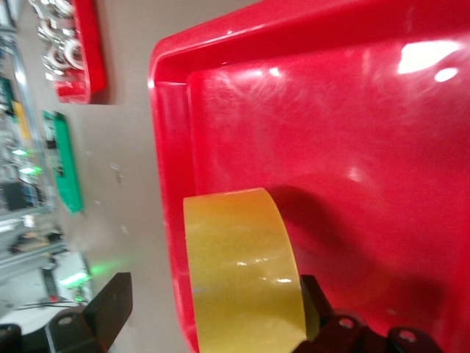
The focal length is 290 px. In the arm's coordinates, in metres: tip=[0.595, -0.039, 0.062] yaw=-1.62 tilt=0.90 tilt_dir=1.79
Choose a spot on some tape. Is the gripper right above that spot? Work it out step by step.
Tape: at (245, 284)
Spot straight below the gripper: (290, 242)
Offset right in the image ≈ 0.033 m (as if seen from straight overhead; perspective puts the point's pixel left of the landing spot)
Offset up in the image ≈ 0.022 m (as if seen from straight overhead; perspective puts the point's pixel below the landing spot)
Image right, in the arm's axes = (cos(yaw), sin(yaw)) = (cos(-1.62), sin(-1.62)) = (-0.049, -0.999)
Image up, in the arm's axes = (-sin(yaw), cos(yaw)) = (0.999, -0.049)
Move = offset right * image right + offset up * image up = 0.033 * (-0.049, -0.999) + 0.022 * (0.999, -0.049) = (0.020, -0.034) m
Goal = tip + move = (0.595, -0.039) + (0.020, -0.034) = (0.615, -0.073) m
Length of the move = sqrt(0.020^2 + (-0.034)^2) = 0.039 m
Lined up (within 0.02 m)? 0.039 >= 0.02, so no
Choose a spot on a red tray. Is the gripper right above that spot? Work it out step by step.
Red tray: at (330, 104)
Spot straight below the gripper: (290, 242)
Offset right in the image ≈ 0.023 m
Offset up in the image ≈ 0.096 m
Image right, in the arm's axes = (cos(yaw), sin(yaw)) = (cos(-1.62), sin(-1.62)) = (-0.049, -0.999)
Image up, in the arm's axes = (-sin(yaw), cos(yaw)) = (0.999, -0.049)
Move = offset right * image right + offset up * image up = 0.023 * (-0.049, -0.999) + 0.096 * (0.999, -0.049) = (0.095, -0.028) m
Goal = tip + move = (0.595, -0.039) + (0.095, -0.028) = (0.690, -0.067) m
Length of the move = sqrt(0.095^2 + (-0.028)^2) = 0.099 m
Lined up (within 0.02 m)? 0.099 >= 0.02, so no
